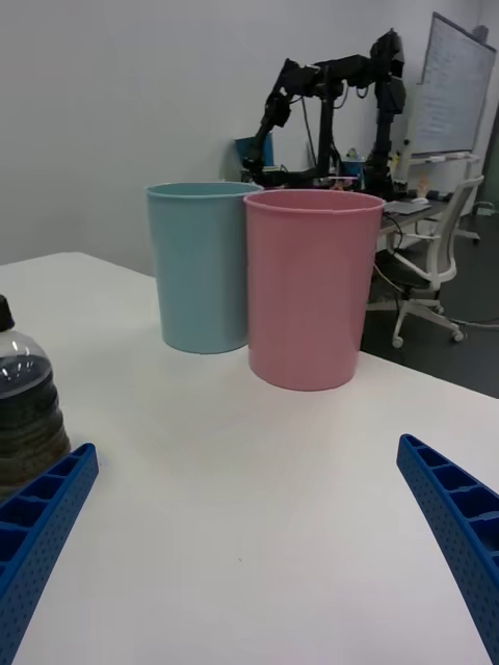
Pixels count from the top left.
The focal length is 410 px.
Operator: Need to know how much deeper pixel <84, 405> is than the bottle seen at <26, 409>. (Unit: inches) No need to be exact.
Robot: The camera's distance to pixel <84, 405> is greater than its distance to the bottle seen at <26, 409> by 7 in.
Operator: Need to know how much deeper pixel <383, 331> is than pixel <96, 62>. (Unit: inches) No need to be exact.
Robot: The camera's distance to pixel <383, 331> is greater than its distance to pixel <96, 62> by 42 in.
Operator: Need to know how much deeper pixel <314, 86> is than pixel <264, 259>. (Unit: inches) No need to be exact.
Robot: The camera's distance to pixel <314, 86> is greater than its distance to pixel <264, 259> by 19 in.
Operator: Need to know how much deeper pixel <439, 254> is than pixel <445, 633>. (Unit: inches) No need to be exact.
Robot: The camera's distance to pixel <439, 254> is greater than its distance to pixel <445, 633> by 76 in.
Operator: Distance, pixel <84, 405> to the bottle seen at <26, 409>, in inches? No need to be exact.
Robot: The bottle seen at <26, 409> lies at a distance from pixel <84, 405> of about 7 in.
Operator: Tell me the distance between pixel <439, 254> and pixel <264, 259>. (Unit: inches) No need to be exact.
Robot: Straight-line distance, pixel <439, 254> to pixel <264, 259>: 81 in.
